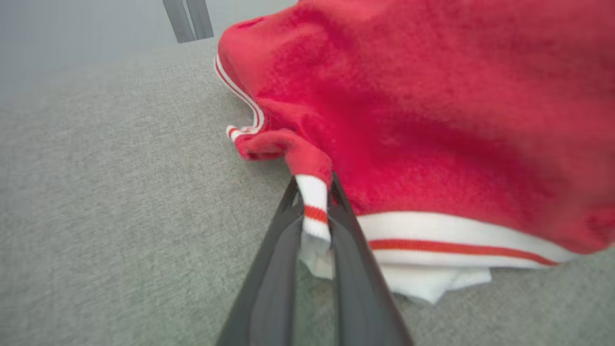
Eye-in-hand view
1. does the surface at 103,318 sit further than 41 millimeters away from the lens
yep
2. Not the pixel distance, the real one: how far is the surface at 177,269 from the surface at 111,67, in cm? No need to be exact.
20 centimeters
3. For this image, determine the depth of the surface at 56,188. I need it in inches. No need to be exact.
5 inches
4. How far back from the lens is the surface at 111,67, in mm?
200 millimeters
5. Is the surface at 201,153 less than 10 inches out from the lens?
yep
